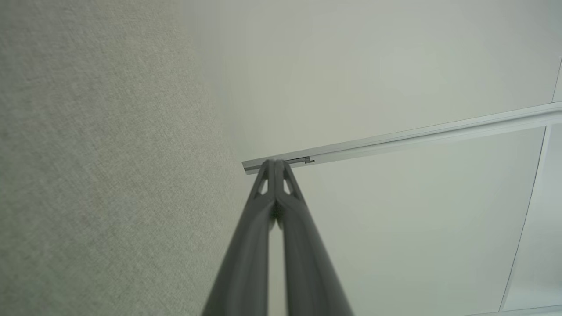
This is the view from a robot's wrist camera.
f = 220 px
Check the photo: how much farther is pixel <458, 138> than pixel <239, 36>?
9.4 cm.
Range to pixel <112, 45>?
18.8 cm.
Could you tell me how far apart pixel <460, 203> and pixel <458, 138> really are?
29.0 cm.
I want to know how far pixel <460, 203> is from the camera.
81.8 cm.
What is the depth separation between pixel <98, 96> and pixel <139, 89>, the farther of the two?
4.4 cm.
